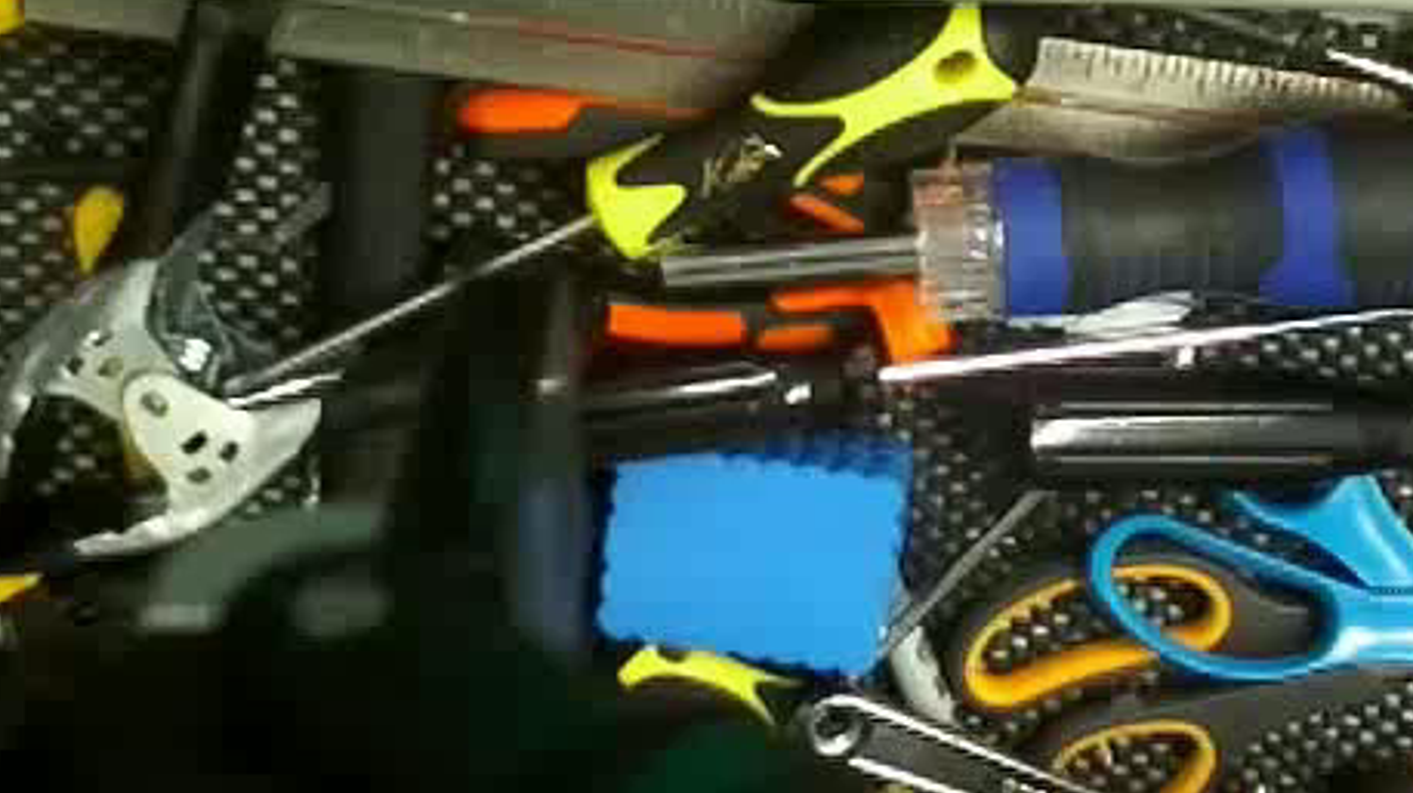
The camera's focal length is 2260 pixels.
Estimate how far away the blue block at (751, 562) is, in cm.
56.0
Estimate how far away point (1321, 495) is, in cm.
56.1
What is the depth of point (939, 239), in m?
0.507
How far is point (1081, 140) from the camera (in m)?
0.517
